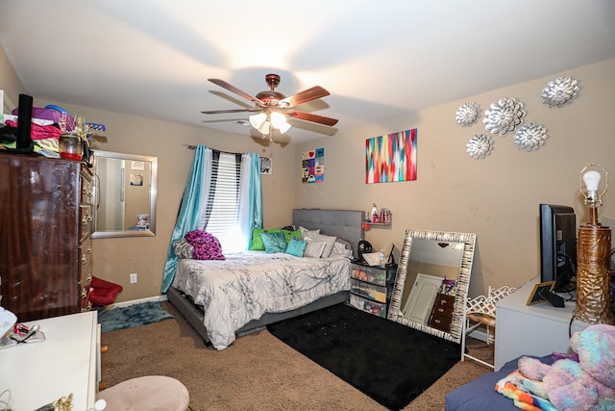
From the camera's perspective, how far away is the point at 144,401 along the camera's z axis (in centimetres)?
114

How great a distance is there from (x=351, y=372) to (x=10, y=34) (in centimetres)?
352

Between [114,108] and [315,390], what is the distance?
378 centimetres

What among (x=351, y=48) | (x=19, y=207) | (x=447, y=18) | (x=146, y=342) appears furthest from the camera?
(x=146, y=342)

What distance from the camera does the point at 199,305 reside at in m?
2.87

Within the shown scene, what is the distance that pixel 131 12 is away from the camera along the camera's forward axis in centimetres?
171

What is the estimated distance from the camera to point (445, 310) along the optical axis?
2910mm

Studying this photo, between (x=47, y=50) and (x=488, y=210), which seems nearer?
(x=47, y=50)

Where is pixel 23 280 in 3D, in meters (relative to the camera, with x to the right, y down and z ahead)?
(-1.41, 0.37, 1.39)

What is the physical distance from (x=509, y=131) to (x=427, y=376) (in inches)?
93.3

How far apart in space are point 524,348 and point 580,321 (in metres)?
0.30

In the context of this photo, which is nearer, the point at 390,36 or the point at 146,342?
the point at 390,36

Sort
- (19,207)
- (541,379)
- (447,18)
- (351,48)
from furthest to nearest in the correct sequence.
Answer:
(351,48)
(447,18)
(19,207)
(541,379)

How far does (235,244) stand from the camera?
14.7 ft

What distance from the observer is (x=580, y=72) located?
7.68 feet

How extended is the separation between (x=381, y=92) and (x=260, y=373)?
2.82 meters

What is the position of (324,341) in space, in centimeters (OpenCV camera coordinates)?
(17, 134, 277)

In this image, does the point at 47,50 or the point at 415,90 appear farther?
the point at 415,90

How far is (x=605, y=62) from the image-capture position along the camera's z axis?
2230mm

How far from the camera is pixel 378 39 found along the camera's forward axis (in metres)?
1.97

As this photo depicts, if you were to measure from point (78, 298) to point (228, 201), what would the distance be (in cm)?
299

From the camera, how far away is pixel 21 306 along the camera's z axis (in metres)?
1.39

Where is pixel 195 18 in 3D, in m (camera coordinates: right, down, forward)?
(-0.71, -1.18, 1.77)
